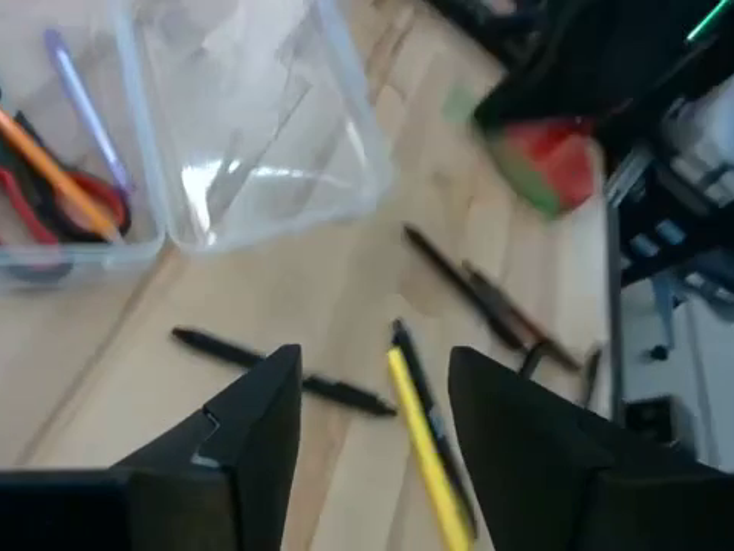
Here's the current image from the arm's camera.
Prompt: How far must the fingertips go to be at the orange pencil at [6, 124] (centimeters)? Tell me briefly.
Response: Around 25.5 cm to the orange pencil at [6, 124].

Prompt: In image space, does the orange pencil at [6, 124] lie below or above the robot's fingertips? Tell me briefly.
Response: In the picture, the orange pencil at [6, 124] is above the robot's fingertips.

